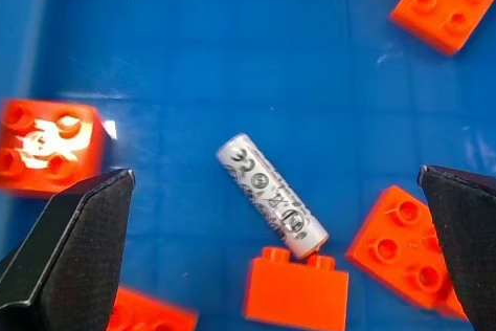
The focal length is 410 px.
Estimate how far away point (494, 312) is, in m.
0.075
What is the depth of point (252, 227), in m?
0.153
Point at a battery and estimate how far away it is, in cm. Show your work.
Position in the image: (271, 194)
Opposite edges: (227, 142), (316, 251)
Size in pixels = sqrt((316 - 227)^2 + (251 - 142)^2) = 141 px
True size ≈ 5.0 cm
Distance from the camera = focal length * true size / size in pixels = 410 * 5.0 / 141 = 14.5 cm
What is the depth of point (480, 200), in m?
0.078
